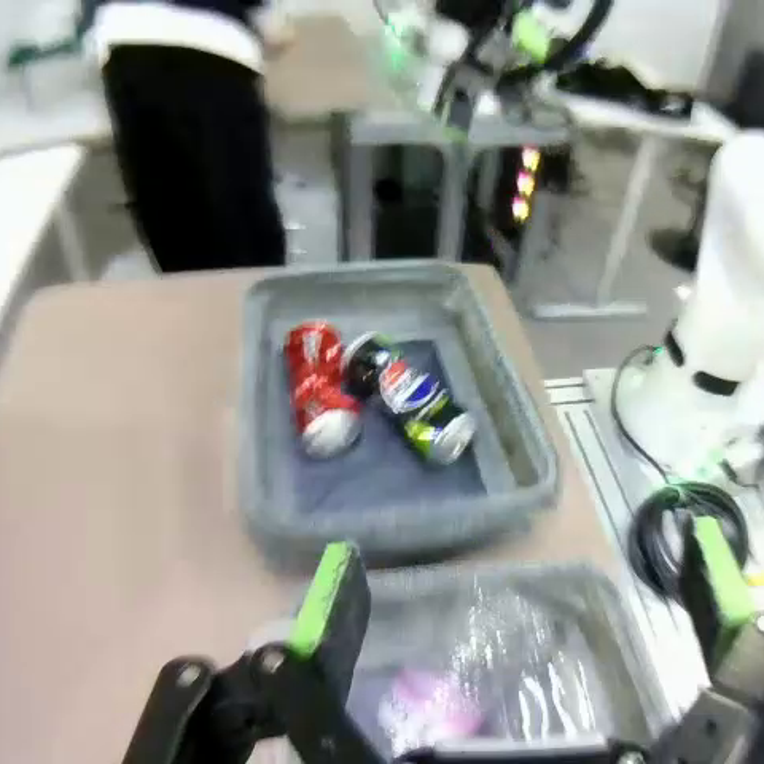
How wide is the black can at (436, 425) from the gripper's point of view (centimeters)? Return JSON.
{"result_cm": 4.8}
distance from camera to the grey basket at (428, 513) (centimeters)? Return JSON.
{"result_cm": 37.8}
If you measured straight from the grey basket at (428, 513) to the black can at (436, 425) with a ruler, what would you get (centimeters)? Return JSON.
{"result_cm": 11.7}
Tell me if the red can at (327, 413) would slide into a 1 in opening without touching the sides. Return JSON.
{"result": false}
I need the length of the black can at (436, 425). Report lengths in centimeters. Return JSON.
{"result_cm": 13.9}
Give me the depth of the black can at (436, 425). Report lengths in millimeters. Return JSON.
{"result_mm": 482}
